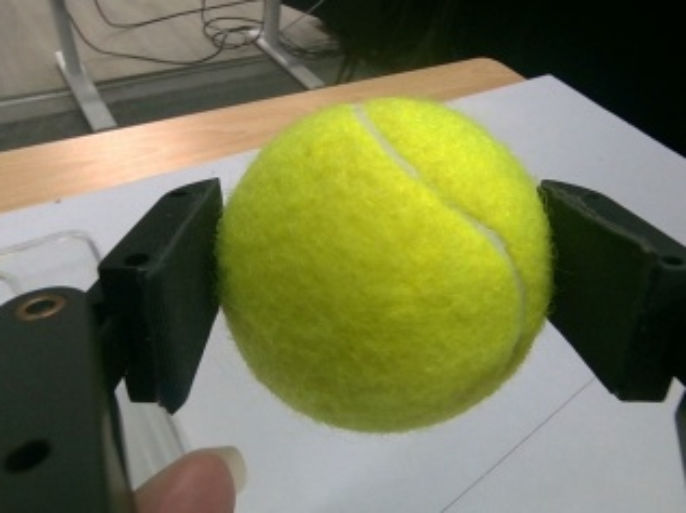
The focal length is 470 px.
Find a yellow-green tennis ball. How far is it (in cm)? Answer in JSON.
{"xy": [384, 269], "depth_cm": 6.3}
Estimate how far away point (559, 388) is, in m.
0.29
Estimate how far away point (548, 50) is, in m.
1.34
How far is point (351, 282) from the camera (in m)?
0.06
